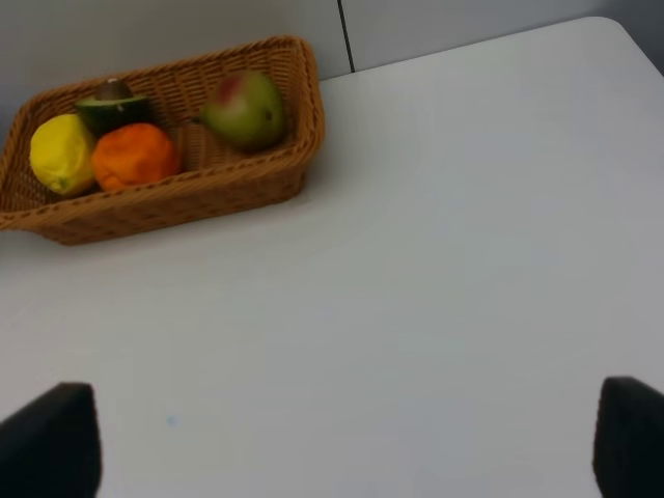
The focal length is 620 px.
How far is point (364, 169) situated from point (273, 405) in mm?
235

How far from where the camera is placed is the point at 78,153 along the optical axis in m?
0.562

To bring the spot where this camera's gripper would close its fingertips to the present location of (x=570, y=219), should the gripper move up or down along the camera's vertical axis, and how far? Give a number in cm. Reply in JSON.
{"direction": "up", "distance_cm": 5.6}

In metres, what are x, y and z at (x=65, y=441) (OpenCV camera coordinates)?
(-0.044, 0.031, 0.105)

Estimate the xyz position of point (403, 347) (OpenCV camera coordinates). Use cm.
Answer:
(5.0, 6.5, 43.3)

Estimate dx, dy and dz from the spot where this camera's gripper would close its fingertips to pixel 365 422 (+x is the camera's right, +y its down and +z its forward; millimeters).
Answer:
(18, 78, 283)

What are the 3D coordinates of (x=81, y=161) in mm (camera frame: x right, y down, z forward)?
(-222, -82, 563)

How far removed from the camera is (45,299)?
53.9cm

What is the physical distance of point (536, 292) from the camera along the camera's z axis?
1.443 ft

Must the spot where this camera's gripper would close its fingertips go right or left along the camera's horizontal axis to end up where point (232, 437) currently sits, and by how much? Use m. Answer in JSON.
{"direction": "left", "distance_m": 0.069}

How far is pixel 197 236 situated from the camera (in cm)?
55.1

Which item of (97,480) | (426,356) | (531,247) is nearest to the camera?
(97,480)

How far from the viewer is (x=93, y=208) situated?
50.5 cm

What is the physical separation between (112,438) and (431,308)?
0.240m

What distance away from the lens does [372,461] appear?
386 millimetres

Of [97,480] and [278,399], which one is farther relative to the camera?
[278,399]

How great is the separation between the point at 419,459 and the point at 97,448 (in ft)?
0.958

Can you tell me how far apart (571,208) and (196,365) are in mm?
307

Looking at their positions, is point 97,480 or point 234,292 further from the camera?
point 234,292

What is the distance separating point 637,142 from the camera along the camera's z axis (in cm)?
51.3

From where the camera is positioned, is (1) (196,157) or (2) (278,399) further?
(1) (196,157)

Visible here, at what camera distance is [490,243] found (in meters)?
0.477

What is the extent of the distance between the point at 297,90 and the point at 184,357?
26.8 centimetres

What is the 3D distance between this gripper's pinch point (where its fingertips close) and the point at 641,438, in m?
0.049

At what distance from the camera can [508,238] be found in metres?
0.477

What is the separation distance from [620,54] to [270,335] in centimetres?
42.1

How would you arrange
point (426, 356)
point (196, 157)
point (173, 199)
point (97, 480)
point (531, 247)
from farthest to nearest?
point (196, 157), point (173, 199), point (531, 247), point (426, 356), point (97, 480)
